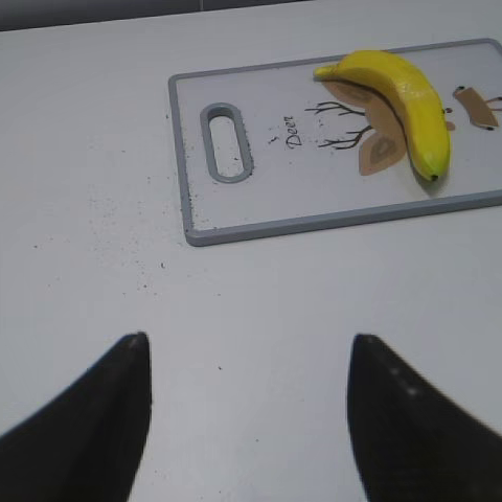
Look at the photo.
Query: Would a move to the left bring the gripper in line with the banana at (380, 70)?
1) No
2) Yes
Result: 1) No
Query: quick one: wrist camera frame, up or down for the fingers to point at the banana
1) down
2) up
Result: 2) up
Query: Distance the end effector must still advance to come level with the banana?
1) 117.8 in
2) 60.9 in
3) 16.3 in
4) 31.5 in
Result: 3) 16.3 in
